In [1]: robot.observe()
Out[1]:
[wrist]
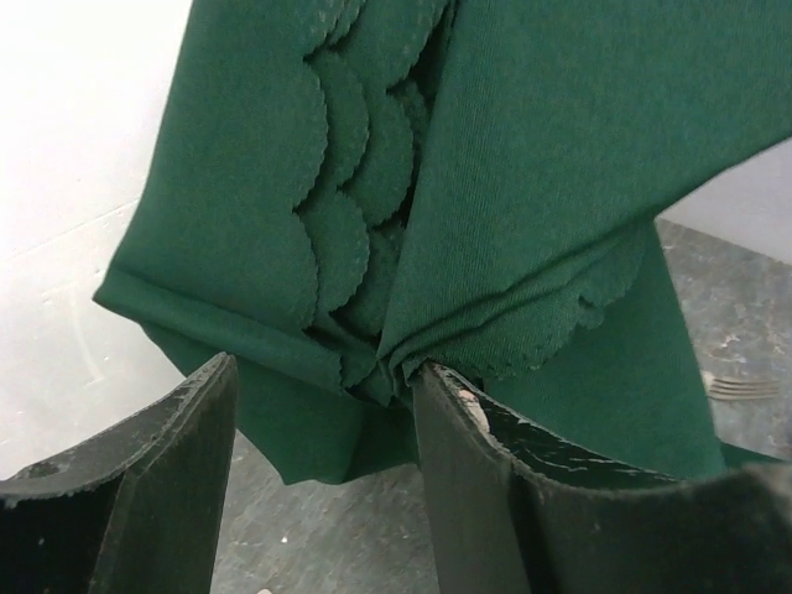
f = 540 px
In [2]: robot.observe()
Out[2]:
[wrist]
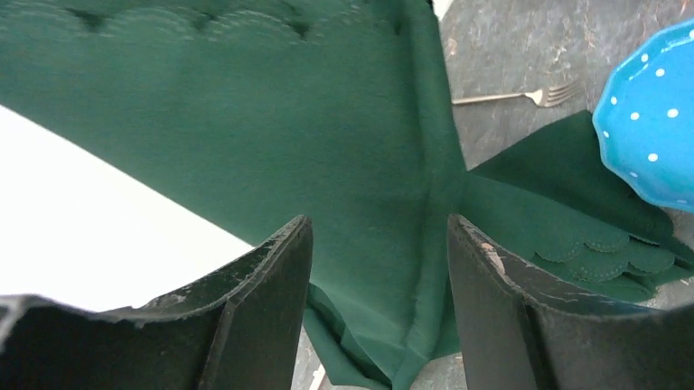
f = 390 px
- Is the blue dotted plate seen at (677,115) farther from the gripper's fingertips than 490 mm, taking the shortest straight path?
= no
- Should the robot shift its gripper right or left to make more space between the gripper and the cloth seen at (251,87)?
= right
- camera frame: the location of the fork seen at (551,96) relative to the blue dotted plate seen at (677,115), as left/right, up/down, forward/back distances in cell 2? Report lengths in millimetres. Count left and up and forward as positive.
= (+72, +36, +98)
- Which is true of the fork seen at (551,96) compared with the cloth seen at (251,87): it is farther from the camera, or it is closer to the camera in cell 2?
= farther
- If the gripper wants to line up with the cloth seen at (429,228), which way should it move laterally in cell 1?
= right
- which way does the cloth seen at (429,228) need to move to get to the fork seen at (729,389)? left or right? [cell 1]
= right
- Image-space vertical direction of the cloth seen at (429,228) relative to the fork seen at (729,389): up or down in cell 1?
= up
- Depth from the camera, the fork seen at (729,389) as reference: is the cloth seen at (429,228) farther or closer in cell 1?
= closer
